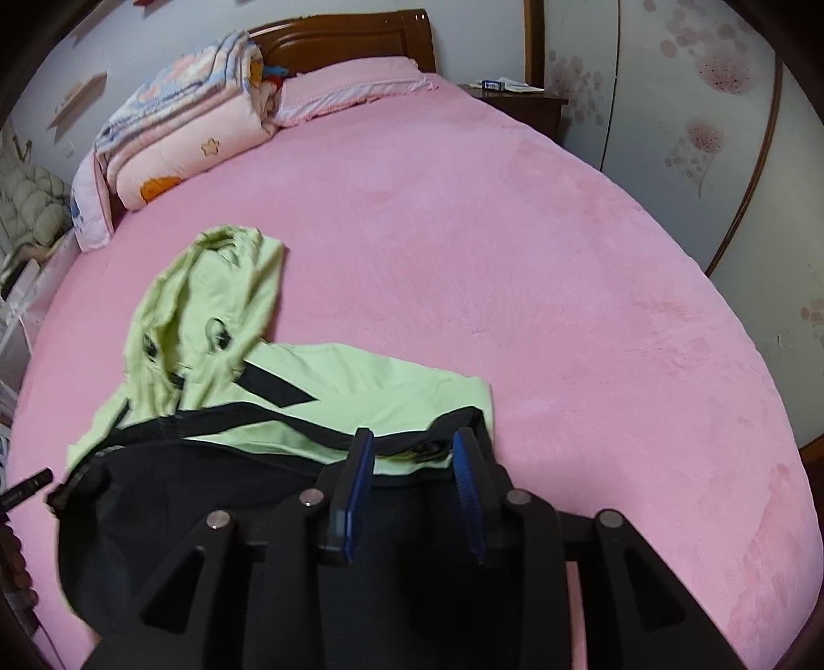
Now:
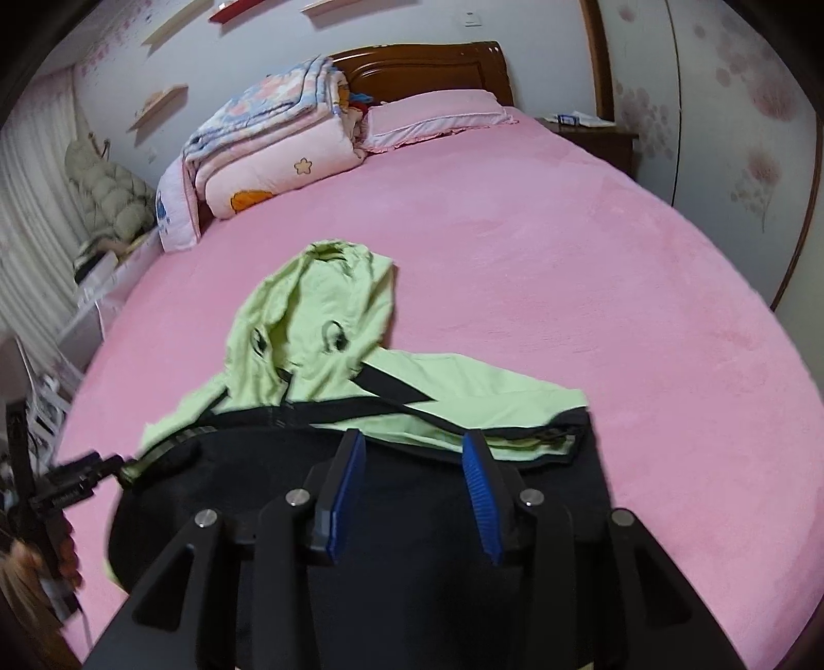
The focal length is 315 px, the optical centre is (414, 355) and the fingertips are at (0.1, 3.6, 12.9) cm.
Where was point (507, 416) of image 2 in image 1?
[390, 414]
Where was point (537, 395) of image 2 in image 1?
[427, 387]
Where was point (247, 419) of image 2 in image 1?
[143, 435]
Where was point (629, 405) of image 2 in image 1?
[539, 391]
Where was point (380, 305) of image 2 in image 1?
[264, 295]
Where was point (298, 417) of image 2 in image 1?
[187, 428]
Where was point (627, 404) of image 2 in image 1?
[536, 390]
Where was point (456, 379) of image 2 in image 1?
[338, 373]
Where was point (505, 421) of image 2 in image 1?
[389, 421]
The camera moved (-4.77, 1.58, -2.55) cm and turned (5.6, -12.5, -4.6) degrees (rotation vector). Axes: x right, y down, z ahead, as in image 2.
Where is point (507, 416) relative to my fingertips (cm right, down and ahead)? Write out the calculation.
In image 1: (390, 414)
Lens distortion: too large to triangulate
Estimated depth ≈ 24.9 cm
Right of the camera ≈ 7.6 cm
Down from the camera ≈ 5.0 cm
From the fingertips = (right, down, depth) - fingertips = (7.6, 5.0, 24.9) - (0.1, 3.6, 12.9) = (7.5, 1.4, 12.0) cm
Is that point where the fingertips would close? no
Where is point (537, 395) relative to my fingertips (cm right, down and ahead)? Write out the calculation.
In image 1: (427, 387)
Lens distortion: too large to triangulate
Estimated depth ≈ 25.5 cm
Right of the camera ≈ 10.6 cm
Down from the camera ≈ 3.5 cm
From the fingertips = (right, down, depth) - fingertips = (10.6, 3.5, 25.5) - (0.1, 3.6, 12.9) = (10.5, -0.1, 12.6) cm
Is that point where the fingertips would close? no
